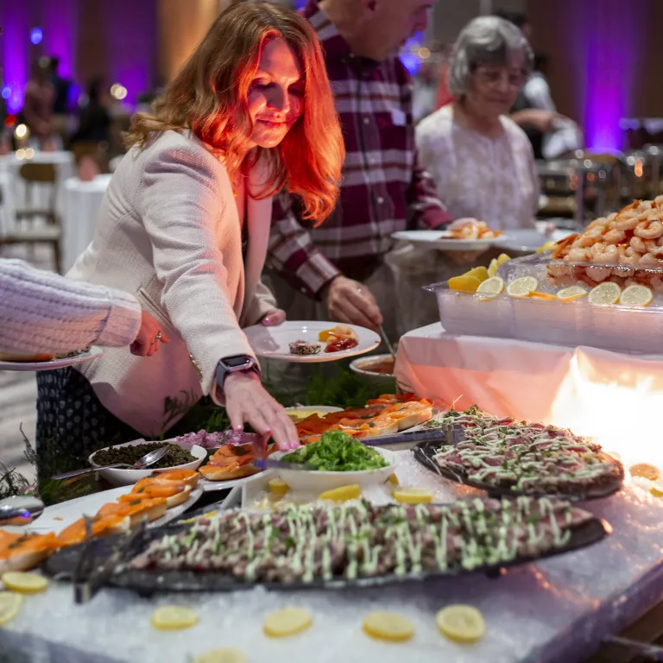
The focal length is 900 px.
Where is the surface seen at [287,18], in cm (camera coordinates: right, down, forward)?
(-9, -62, 180)

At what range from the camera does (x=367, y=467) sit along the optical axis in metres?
1.41

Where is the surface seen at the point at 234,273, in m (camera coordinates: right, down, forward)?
(-0.21, -0.12, 1.93)

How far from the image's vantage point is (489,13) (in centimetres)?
1216

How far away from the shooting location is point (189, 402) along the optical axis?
2.05 m

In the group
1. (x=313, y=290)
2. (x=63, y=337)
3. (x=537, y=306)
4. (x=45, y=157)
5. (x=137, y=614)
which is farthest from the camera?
(x=45, y=157)

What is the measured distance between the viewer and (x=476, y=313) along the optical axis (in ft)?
6.44

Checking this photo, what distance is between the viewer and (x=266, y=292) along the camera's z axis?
2.22m

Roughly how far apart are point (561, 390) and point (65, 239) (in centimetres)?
643

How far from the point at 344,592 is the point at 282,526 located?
14cm

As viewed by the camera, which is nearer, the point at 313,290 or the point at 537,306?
the point at 537,306

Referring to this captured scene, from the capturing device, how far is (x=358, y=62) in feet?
9.53

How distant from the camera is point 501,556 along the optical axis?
1.12 meters

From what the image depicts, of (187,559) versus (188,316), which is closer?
(187,559)

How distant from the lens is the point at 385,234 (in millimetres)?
3037

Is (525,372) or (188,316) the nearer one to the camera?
(188,316)

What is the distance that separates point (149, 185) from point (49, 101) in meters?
10.8

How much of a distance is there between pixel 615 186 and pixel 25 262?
196 inches

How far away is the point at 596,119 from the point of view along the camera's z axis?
38.4ft

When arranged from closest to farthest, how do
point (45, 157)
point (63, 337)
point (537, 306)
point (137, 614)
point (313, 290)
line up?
1. point (137, 614)
2. point (63, 337)
3. point (537, 306)
4. point (313, 290)
5. point (45, 157)

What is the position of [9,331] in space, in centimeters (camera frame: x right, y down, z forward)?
(-50, 0, 141)

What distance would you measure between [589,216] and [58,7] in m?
12.8

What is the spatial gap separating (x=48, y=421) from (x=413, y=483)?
970 mm
